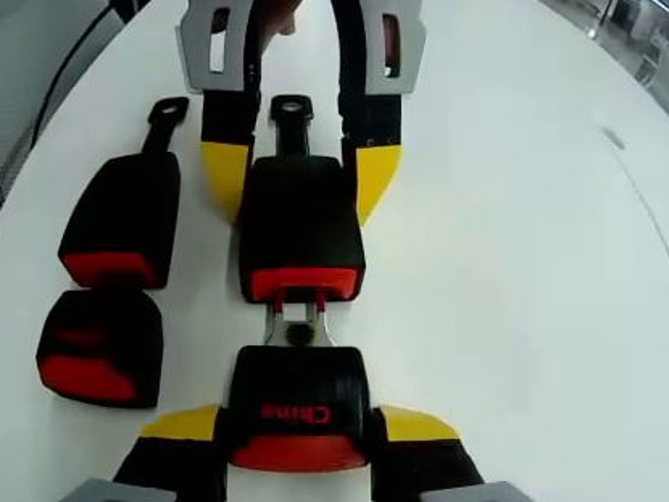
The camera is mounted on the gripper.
Check if pixel (494,139) is closer to camera than pixel (439,378).
no

Which of pixel (128,262) and pixel (468,367) is at the greater distance from the camera?
pixel (468,367)

What's nearer the camera in this picture, pixel (132,20) or pixel (427,310)?
pixel (427,310)

What distance separates pixel (402,338) from the camera (cm)? Leave out the unit.
14.9

How far would I have to move to get from pixel (128,262) to pixel (132,20) in a straight line (cm)? Leave out the unit.
43.7

